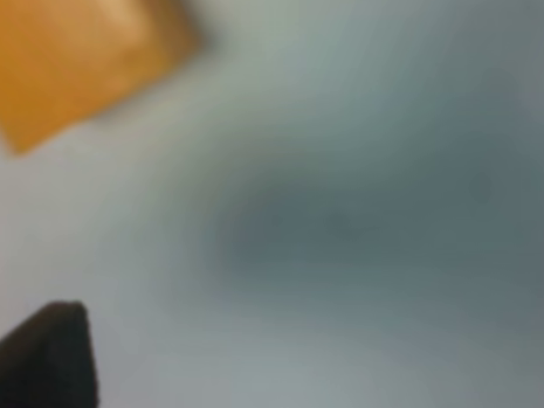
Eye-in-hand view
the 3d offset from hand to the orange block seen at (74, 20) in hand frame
left: 5.5 centimetres, up: 3.7 centimetres, forward: 6.8 centimetres

